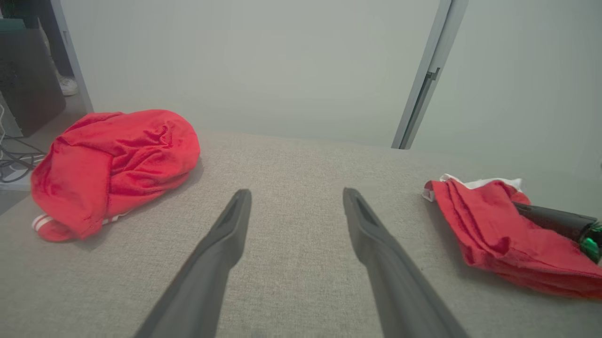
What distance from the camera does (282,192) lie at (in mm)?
294

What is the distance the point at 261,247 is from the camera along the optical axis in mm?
223

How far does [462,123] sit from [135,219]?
0.88m

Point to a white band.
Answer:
[479, 183]

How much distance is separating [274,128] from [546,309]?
2.235 feet

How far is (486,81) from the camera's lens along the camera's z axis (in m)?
0.66

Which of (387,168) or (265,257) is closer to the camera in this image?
(265,257)

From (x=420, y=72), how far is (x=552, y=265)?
621 millimetres

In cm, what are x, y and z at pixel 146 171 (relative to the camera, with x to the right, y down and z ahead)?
(-17.1, -0.9, 25.2)

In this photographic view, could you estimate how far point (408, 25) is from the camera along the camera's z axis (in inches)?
23.10

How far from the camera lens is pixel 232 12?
1.856 ft

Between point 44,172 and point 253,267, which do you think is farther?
point 44,172

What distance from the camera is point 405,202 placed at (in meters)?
0.30

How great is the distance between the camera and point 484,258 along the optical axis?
0.649 ft

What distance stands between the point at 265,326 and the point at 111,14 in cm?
79.8

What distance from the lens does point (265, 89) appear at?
2.198ft

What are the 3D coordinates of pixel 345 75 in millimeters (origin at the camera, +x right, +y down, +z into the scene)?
(126, -296, 653)

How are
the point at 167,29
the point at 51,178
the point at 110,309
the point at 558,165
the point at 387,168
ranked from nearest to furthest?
the point at 110,309
the point at 51,178
the point at 387,168
the point at 167,29
the point at 558,165
